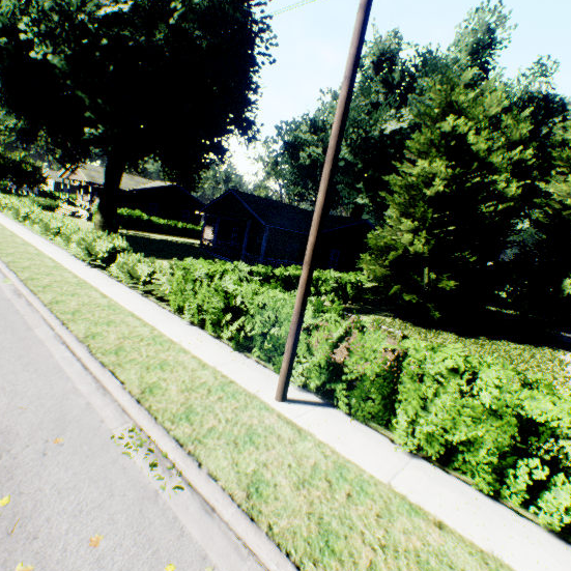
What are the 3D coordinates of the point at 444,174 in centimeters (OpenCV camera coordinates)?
(741, -522, 1553)

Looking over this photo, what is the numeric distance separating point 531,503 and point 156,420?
5675mm

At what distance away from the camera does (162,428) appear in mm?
4834

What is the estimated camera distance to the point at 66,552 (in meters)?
3.04

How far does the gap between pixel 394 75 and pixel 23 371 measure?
3862 centimetres

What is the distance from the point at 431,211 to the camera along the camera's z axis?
15488mm

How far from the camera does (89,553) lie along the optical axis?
10.1 ft

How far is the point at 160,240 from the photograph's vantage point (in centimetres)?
3274

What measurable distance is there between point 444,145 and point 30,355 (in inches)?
733

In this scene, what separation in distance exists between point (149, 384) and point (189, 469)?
2.19 meters

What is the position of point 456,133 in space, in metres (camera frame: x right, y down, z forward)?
(8.06, -7.22, 15.64)

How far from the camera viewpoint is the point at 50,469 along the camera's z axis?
3.86 m

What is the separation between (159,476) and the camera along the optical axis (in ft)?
13.6

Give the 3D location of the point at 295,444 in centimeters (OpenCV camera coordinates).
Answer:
(15, 242, 515)

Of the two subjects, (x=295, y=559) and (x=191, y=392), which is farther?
(x=191, y=392)

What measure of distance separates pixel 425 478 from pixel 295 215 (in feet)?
82.3

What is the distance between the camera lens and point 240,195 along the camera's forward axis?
26.1 m

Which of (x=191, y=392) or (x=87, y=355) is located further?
(x=87, y=355)

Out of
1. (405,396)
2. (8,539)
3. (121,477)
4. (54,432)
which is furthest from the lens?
(405,396)

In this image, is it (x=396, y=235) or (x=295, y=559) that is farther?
(x=396, y=235)

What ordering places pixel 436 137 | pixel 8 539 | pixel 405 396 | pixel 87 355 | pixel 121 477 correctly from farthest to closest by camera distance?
1. pixel 436 137
2. pixel 87 355
3. pixel 405 396
4. pixel 121 477
5. pixel 8 539

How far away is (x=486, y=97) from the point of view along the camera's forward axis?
18.9 metres

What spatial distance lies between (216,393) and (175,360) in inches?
59.5
